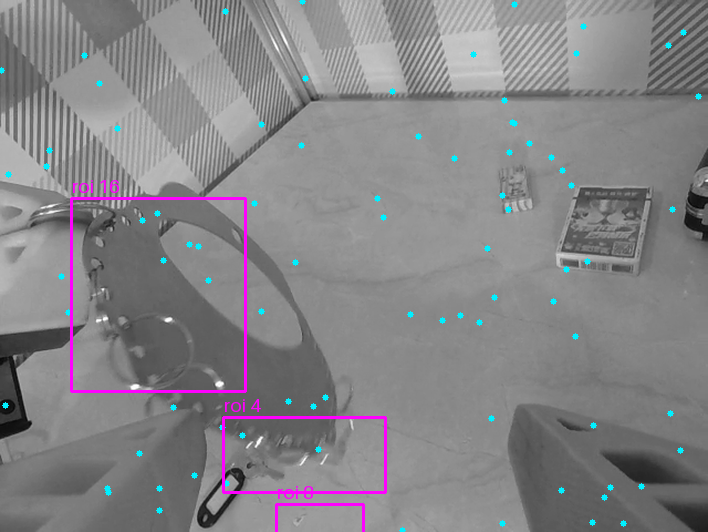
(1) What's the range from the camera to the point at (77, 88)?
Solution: 0.627 metres
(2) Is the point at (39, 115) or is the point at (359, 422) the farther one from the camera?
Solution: the point at (39, 115)
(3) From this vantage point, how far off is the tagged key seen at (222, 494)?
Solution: 0.349 metres
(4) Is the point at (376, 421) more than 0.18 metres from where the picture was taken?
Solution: yes
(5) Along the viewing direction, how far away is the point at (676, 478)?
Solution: 0.066 metres
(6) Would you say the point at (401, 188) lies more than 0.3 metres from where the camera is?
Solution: yes
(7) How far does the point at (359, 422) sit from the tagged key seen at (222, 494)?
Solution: 0.125 metres
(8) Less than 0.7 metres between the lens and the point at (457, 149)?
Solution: yes
